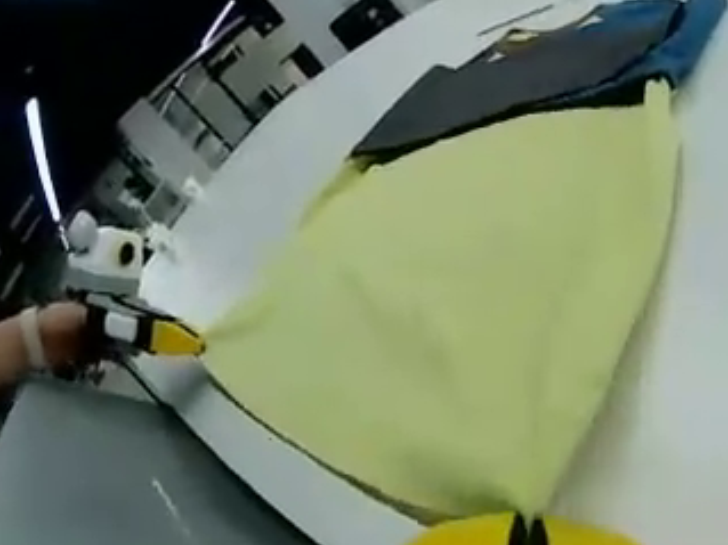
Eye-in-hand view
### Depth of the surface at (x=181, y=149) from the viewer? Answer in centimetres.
Roughly 604 centimetres.

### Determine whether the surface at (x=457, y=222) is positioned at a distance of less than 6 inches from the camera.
No

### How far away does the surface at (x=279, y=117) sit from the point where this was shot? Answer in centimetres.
The surface at (x=279, y=117) sits about 149 centimetres away.

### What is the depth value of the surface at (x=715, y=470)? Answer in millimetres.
It's roughly 93 millimetres from the lens.

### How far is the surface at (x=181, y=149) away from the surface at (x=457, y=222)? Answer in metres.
Estimated: 6.53 metres.

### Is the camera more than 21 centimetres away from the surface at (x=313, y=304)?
Yes

